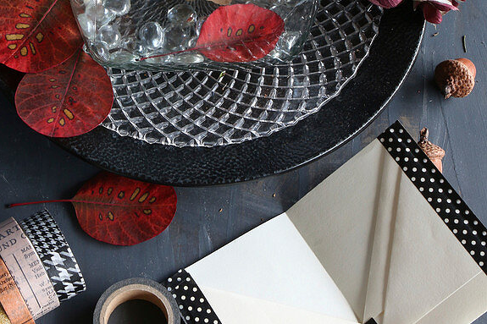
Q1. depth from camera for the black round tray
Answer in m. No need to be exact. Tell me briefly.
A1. Its depth is about 0.78 m.

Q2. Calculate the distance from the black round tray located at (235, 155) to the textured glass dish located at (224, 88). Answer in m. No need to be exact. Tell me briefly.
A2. It's about 0.06 m.

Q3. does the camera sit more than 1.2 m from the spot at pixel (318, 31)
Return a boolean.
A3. False

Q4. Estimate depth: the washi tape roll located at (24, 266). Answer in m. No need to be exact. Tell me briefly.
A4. About 0.76 m from the camera.

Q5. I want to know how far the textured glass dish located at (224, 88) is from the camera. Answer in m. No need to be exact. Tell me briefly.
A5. It's about 0.82 m away.

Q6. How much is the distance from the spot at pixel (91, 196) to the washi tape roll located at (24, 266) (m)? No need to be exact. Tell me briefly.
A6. About 0.08 m.

